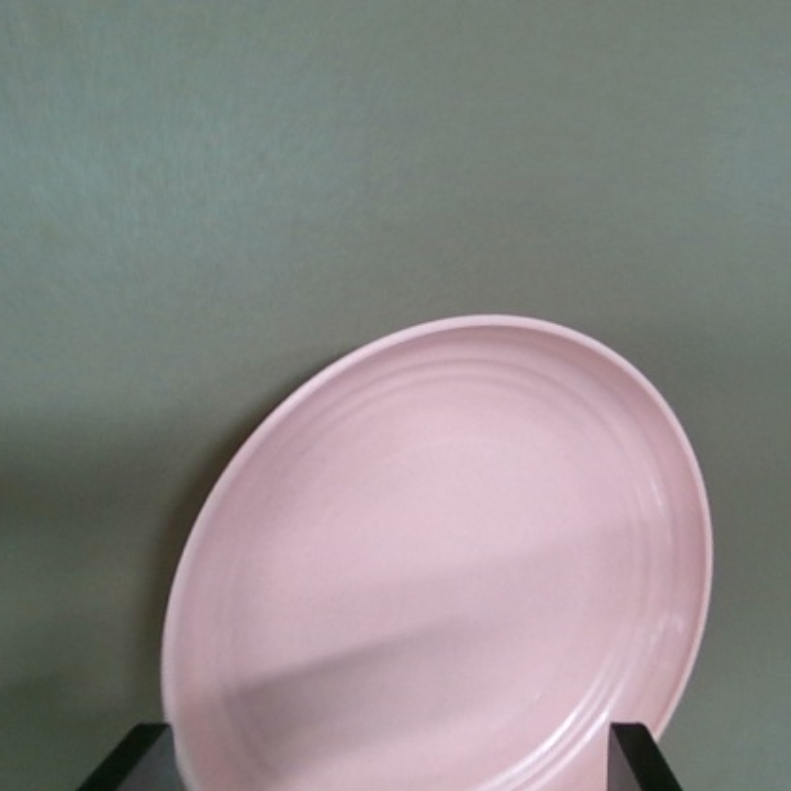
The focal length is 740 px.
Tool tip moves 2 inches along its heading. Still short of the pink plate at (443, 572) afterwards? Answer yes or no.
yes
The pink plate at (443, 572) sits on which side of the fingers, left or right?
right
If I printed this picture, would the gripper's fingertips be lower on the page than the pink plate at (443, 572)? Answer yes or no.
yes
